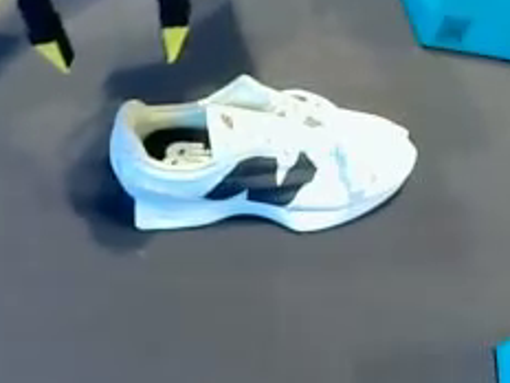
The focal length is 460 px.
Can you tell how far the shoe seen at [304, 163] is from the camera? Measured from the camera, the shoe seen at [304, 163] is 39.3 cm away.
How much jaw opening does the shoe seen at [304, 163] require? The true width of the shoe seen at [304, 163] is 11.9 cm.
